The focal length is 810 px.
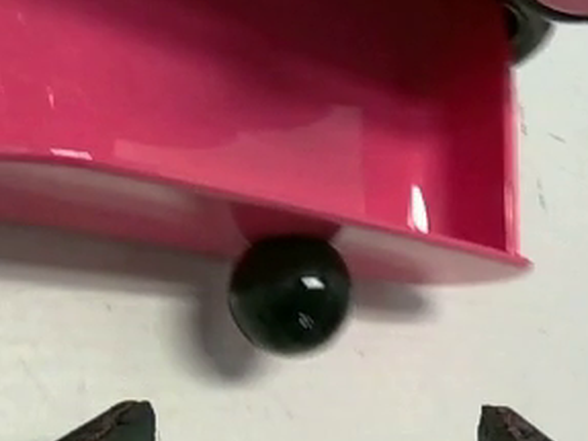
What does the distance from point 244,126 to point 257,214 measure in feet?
0.187

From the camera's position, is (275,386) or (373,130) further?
(373,130)

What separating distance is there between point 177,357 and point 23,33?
8.3 cm

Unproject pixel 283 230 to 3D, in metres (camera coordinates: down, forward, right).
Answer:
(0.003, 0.191, -0.002)

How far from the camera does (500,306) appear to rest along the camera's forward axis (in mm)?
311

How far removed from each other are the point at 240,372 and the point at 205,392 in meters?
0.013

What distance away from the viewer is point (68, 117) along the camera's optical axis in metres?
0.194

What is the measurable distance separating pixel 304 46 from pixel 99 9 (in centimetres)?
6.5

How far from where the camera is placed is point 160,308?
203 millimetres

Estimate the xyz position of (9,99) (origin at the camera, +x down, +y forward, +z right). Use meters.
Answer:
(-0.026, 0.184, -0.062)

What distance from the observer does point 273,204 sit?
0.172m

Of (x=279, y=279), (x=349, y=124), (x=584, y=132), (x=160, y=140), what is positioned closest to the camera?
(x=279, y=279)

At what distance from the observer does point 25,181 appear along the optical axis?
14.9cm

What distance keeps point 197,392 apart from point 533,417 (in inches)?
6.45

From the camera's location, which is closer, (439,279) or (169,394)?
(169,394)

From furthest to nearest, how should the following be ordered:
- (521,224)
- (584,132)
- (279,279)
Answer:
(584,132)
(521,224)
(279,279)

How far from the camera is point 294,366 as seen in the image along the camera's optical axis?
0.228 m

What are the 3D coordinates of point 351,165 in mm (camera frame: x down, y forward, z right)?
(-17, 253, 18)

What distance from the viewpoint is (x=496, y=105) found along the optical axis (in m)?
0.260

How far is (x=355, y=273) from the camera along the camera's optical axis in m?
0.249

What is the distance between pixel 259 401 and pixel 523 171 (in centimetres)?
18.6

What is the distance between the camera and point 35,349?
17.7 cm

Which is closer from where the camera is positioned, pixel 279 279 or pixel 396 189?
pixel 279 279
